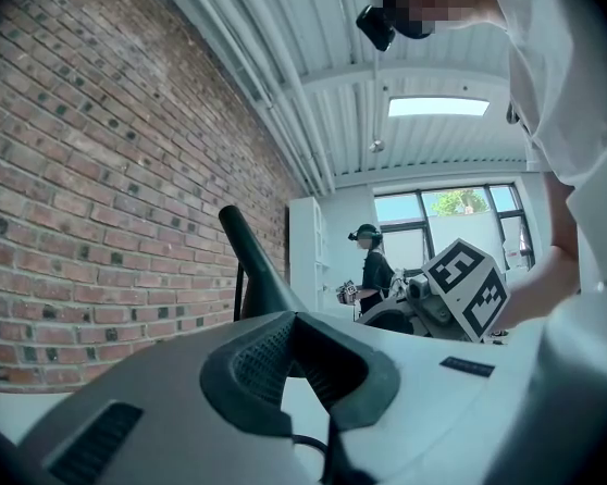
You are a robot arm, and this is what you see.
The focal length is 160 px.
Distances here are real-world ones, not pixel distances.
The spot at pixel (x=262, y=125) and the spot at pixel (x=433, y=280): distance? 1737mm
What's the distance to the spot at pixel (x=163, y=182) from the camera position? 485mm
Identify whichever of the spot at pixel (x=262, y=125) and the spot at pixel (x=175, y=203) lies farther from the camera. the spot at pixel (x=262, y=125)
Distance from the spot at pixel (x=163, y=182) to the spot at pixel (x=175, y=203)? 100mm
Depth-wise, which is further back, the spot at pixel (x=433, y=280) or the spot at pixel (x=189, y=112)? the spot at pixel (x=189, y=112)
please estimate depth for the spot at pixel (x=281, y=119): 1342mm
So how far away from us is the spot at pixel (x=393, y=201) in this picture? 2907mm
